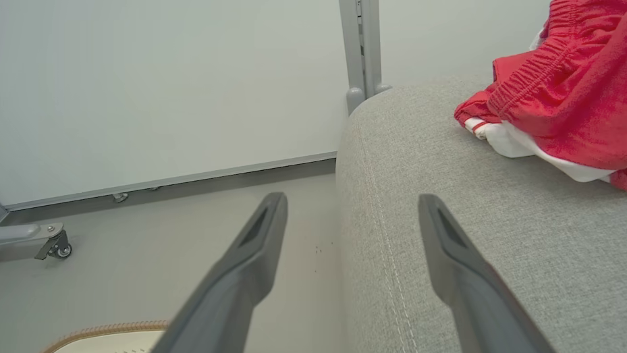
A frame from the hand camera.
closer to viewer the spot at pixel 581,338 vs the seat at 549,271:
the spot at pixel 581,338
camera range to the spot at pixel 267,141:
81.8cm
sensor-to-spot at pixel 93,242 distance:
85.0cm
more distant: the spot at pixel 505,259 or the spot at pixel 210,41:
the spot at pixel 210,41
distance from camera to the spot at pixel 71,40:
66.9cm
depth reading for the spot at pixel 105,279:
74.5cm
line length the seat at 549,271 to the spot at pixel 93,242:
96.0cm
